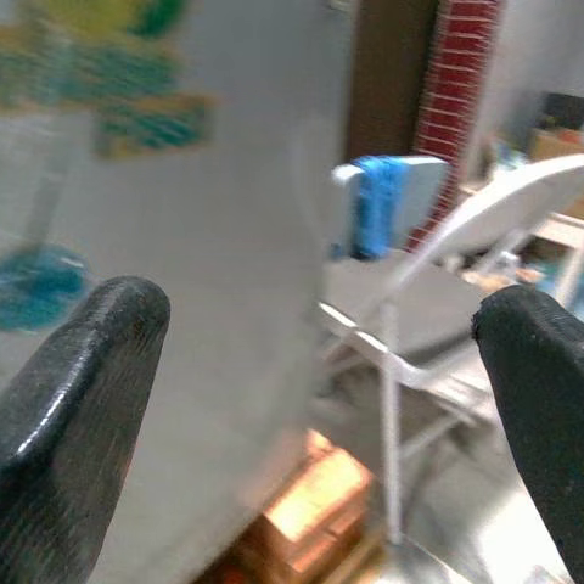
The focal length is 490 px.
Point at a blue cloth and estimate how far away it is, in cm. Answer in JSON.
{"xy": [386, 175], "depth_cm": 98.1}
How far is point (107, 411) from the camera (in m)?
0.07
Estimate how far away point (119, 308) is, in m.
0.08
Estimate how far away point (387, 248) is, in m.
1.05
